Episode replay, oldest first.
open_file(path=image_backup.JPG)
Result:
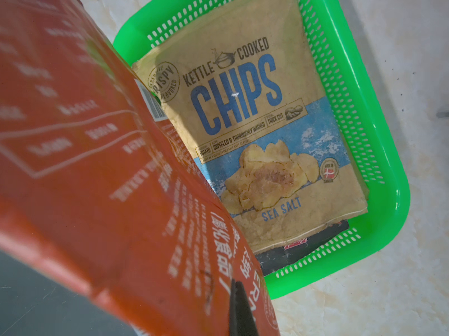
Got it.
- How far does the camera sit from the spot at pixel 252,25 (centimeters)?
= 22.3
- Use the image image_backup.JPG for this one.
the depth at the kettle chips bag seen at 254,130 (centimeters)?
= 23.7
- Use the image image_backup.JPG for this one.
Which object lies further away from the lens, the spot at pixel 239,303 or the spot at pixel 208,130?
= spot at pixel 208,130
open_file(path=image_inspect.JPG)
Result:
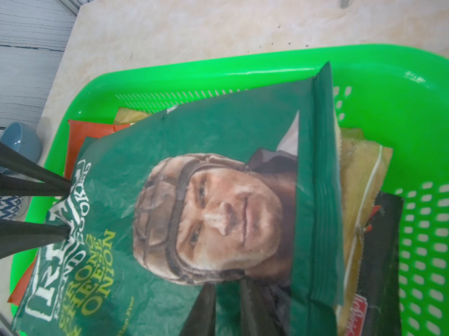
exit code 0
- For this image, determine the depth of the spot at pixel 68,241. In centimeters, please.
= 16.3
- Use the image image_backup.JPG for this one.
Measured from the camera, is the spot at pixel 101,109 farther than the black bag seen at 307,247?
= no
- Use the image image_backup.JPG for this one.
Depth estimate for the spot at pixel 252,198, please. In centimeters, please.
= 24.6
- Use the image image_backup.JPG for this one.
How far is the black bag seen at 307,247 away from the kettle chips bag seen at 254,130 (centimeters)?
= 17.3
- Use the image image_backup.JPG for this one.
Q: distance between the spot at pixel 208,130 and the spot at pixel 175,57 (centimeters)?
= 8.8
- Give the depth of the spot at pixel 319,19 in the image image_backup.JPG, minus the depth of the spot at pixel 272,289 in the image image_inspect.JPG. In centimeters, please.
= 13.9
